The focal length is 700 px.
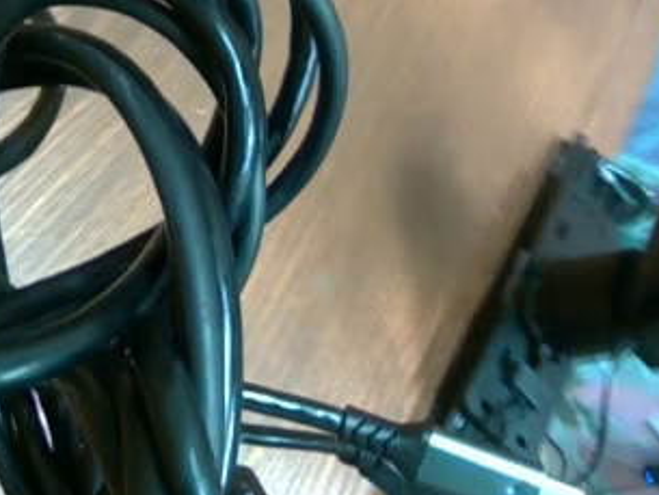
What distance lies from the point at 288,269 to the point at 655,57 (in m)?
0.462

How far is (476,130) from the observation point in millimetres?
527

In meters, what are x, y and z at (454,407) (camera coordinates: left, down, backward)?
(-0.073, 0.097, -0.445)

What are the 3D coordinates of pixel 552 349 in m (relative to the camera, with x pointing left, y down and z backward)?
(-0.136, 0.064, -0.473)

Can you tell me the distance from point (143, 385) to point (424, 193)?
42.1cm

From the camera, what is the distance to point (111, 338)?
0.259 feet

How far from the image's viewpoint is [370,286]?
0.443 meters

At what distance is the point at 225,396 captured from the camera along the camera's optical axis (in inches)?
2.95

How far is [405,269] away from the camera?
1.519 ft

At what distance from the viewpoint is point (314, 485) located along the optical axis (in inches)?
15.52

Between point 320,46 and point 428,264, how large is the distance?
0.382 meters

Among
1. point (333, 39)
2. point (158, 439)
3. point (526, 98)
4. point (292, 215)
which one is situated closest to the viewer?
point (158, 439)

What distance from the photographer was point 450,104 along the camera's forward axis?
0.515 metres

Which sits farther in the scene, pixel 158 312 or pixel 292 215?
pixel 292 215

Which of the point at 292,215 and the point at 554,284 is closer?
the point at 292,215

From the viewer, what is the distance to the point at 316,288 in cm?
41.7

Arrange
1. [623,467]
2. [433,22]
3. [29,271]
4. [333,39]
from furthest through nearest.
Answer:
[623,467]
[433,22]
[29,271]
[333,39]

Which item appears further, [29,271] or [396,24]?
[396,24]

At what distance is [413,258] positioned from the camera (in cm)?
46.9

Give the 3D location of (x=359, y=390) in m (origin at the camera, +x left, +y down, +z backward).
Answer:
(-0.016, 0.084, -0.424)

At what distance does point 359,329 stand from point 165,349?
358mm

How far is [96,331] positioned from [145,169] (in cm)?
29.6

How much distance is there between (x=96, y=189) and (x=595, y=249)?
0.367m
